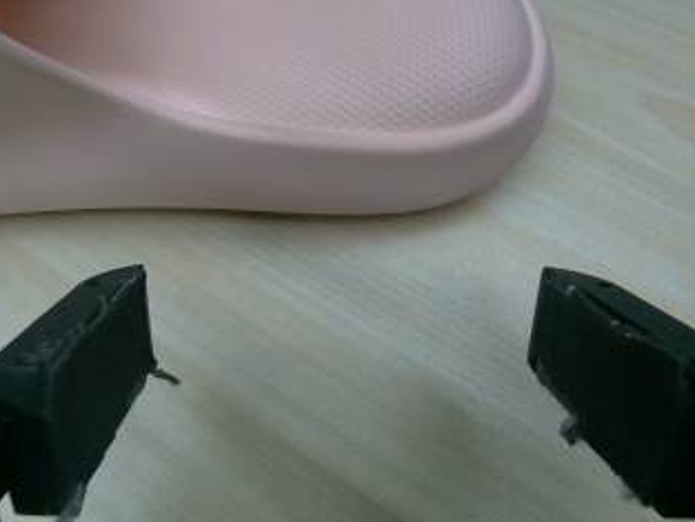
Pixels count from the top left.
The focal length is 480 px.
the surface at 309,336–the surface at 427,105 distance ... 7.0 centimetres
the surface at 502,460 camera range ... 12.7 centimetres
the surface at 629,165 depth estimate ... 16.7 centimetres
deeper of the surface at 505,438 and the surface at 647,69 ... the surface at 647,69
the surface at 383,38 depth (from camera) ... 13.2 centimetres
